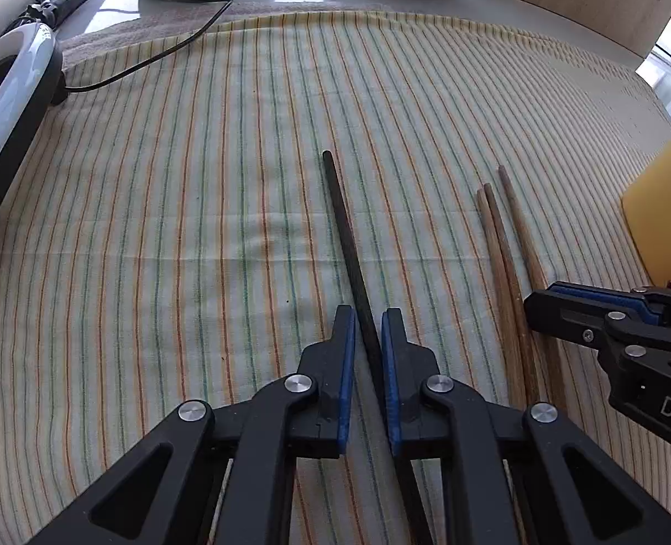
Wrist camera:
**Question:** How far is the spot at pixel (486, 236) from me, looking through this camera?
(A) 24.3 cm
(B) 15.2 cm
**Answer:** (B)

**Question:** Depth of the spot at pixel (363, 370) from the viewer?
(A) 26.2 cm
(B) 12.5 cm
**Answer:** (B)

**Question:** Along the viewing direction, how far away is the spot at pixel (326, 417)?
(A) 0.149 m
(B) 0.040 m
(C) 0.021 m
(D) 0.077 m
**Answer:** (D)

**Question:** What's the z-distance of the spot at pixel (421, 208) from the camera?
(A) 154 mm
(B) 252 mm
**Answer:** (A)

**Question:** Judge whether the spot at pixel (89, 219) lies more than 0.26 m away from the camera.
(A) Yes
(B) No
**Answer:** (B)

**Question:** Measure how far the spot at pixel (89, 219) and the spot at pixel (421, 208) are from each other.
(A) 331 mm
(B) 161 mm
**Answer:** (B)

